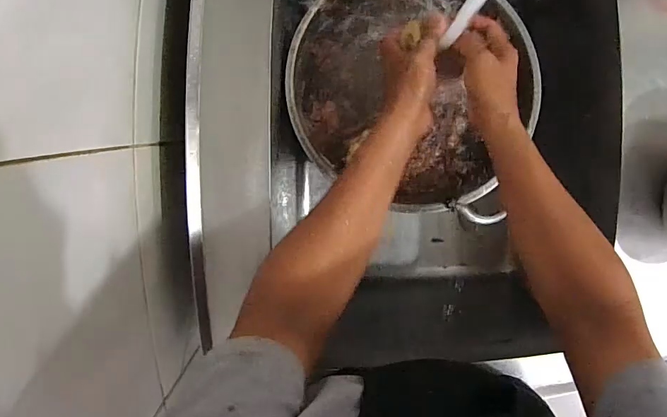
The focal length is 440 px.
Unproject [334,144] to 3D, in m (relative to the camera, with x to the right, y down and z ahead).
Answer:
(0.002, -0.089, 0.603)

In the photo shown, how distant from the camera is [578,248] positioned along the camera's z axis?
1.047ft

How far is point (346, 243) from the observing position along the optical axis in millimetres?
393

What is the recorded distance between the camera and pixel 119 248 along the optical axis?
37.7cm

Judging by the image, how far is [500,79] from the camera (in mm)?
378

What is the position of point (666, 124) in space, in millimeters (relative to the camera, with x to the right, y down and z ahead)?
(421, -103, 422)

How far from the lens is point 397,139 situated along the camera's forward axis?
0.41m

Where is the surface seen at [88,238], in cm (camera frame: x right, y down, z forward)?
(-20.5, 2.7, 32.1)

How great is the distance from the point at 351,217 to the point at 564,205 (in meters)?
0.19

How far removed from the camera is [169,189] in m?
0.50

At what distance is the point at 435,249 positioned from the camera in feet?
2.52

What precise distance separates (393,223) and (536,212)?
41.1cm

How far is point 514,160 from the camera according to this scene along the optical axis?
0.37 m

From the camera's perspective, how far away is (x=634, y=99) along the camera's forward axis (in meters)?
0.42
